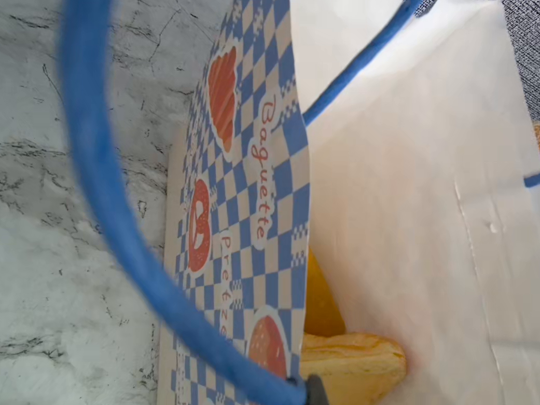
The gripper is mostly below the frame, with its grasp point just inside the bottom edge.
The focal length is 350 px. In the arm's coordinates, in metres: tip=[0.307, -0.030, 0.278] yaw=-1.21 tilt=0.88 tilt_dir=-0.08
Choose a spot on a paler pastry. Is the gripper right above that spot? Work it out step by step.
Paler pastry: pixel (350, 365)
Spot straight below the gripper: (290, 398)
Error right in the picture ≈ 0.091 m
Error up in the picture ≈ -0.008 m, ignoring height (the point only appears above the landing spot because of the viewpoint)
Picture right, in the arm's axes = (cos(yaw), sin(yaw)) = (cos(-1.21), sin(-1.21)) = (0.353, -0.936)
Picture up, in the arm's axes = (-sin(yaw), cos(yaw)) = (0.936, 0.353)
Move = error right × picture right + error up × picture up = 0.091 × (0.353, -0.936) + (-0.008) × (0.936, 0.353) = (0.025, -0.088) m
Target = tip + move = (0.307, -0.030) + (0.025, -0.088) = (0.332, -0.118) m
Distance to move = √(0.025² + (-0.088)²) = 0.091 m
Lined up (within 0.02 m)? 0.091 ≥ 0.02, so no
